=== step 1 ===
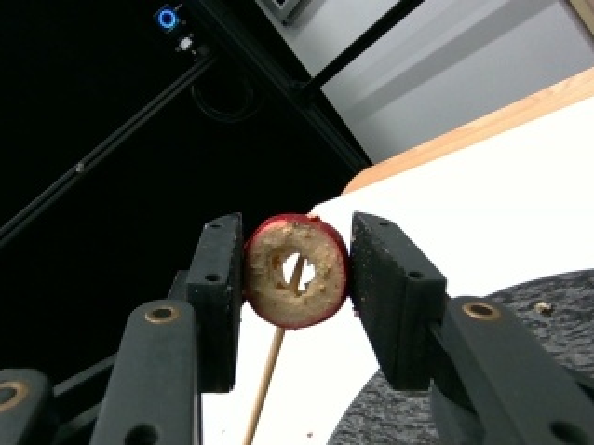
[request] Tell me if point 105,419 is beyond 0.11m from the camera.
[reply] No.
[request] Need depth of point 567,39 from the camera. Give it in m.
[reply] 1.24
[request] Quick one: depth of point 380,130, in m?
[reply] 1.75
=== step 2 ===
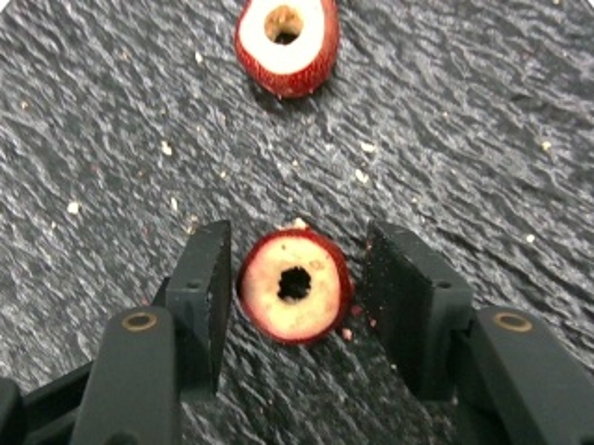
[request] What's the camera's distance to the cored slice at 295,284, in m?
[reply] 0.11
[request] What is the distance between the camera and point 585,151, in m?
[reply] 0.11
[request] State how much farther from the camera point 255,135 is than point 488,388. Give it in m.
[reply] 0.07
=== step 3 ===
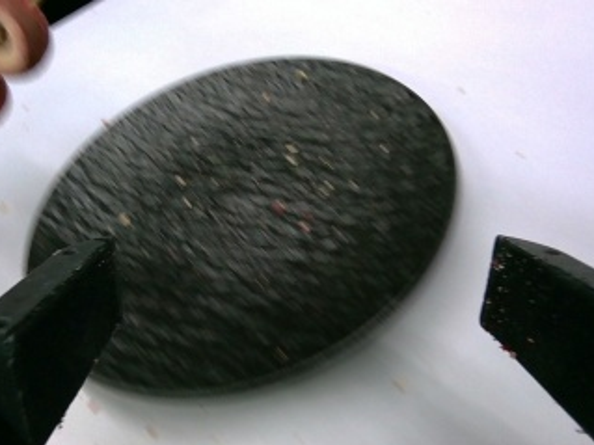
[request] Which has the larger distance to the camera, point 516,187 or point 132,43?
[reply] point 132,43
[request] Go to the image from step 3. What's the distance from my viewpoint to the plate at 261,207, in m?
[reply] 0.20
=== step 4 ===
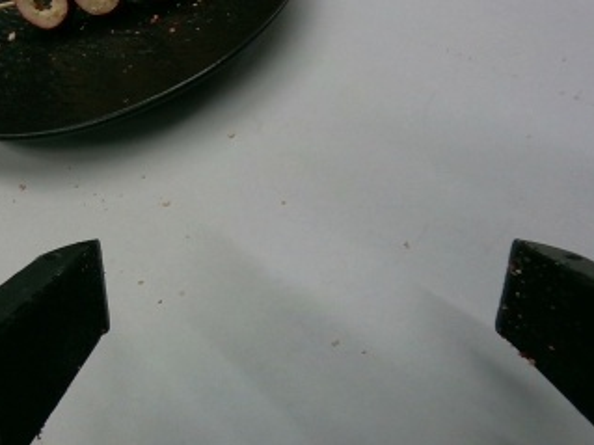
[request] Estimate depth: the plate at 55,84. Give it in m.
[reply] 0.18
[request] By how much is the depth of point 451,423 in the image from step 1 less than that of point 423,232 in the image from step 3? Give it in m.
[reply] 0.09
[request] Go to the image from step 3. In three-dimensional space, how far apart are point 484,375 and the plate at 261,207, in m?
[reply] 0.11
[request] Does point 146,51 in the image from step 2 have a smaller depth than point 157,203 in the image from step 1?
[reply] Yes.
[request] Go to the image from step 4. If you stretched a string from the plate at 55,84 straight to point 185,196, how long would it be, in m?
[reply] 0.10
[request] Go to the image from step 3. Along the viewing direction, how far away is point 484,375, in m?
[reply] 0.14
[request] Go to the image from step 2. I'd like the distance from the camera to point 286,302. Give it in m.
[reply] 0.10
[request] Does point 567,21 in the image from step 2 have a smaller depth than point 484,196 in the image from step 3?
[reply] Yes.
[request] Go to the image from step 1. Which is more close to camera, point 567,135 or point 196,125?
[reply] point 567,135
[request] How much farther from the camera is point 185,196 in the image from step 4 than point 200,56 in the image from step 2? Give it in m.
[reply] 0.02
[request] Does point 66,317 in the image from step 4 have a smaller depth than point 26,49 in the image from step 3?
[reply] Yes.
